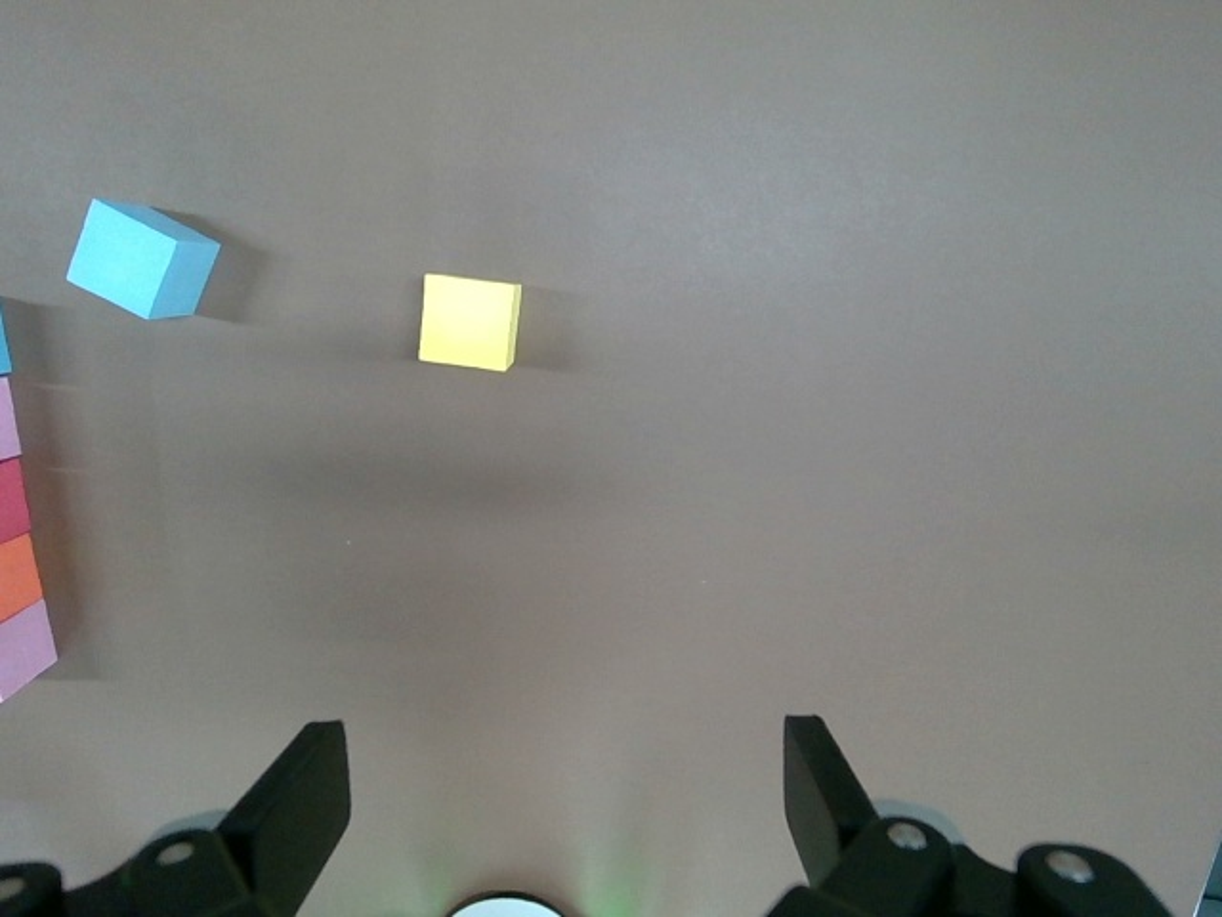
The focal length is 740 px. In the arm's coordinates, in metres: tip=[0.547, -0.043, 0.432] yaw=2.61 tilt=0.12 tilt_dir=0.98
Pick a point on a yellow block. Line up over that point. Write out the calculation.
Yellow block: at (468, 329)
Where the gripper would land: (600, 406)
Error right in the picture ≈ -0.089 m
Error up in the picture ≈ 0.065 m
Picture right, in the arm's axes = (cos(yaw), sin(yaw)) = (cos(2.61), sin(2.61)) = (-0.862, 0.507)
Picture up, in the arm's axes = (-sin(yaw), cos(yaw)) = (-0.507, -0.862)
Move = error right × picture right + error up × picture up = -0.089 × (-0.862, 0.507) + 0.065 × (-0.507, -0.862) = (0.044, -0.101) m
Goal = tip + move = (0.547, -0.043) + (0.044, -0.101) = (0.591, -0.144) m
Length of the move = √(0.044² + (-0.101)²) = 0.110 m
Lined up before moving (within 0.02 m)? 0.110 ≥ 0.02, so no
